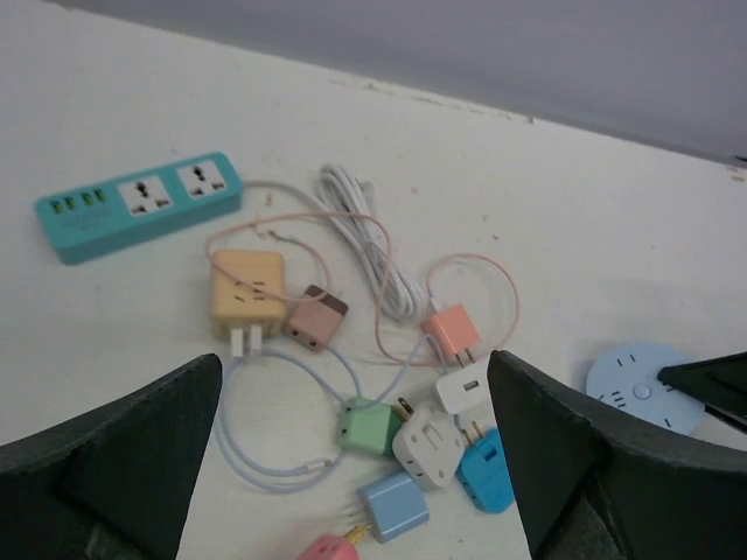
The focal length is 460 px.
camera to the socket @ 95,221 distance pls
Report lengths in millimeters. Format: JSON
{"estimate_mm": 358}
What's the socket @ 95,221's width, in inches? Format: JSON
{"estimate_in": 2.3}
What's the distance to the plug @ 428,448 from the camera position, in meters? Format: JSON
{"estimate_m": 0.362}
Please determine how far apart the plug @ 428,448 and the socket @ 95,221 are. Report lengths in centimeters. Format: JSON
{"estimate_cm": 32.1}
